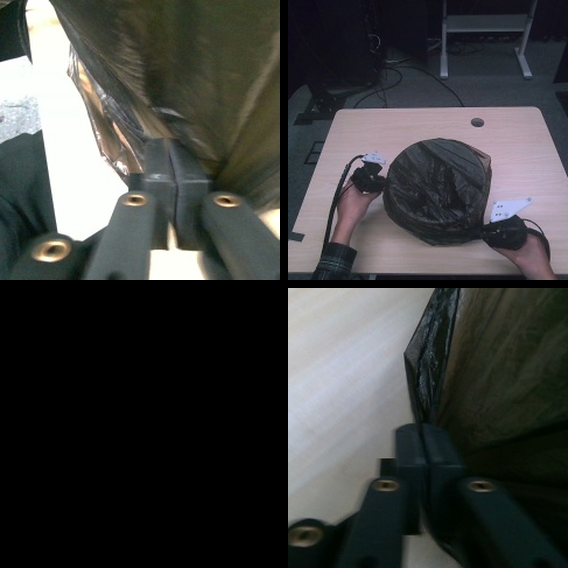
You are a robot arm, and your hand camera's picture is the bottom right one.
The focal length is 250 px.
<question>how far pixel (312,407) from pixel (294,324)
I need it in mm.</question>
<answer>66 mm</answer>
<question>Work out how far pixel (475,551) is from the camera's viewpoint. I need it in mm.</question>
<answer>64 mm</answer>
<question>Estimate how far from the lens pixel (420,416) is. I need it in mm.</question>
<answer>132 mm</answer>
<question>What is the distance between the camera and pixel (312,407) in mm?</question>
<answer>145 mm</answer>
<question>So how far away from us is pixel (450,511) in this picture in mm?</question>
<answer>80 mm</answer>
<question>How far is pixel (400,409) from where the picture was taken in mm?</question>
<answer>161 mm</answer>
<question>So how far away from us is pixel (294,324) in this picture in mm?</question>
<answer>164 mm</answer>
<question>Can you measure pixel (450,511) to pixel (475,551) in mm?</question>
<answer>18 mm</answer>
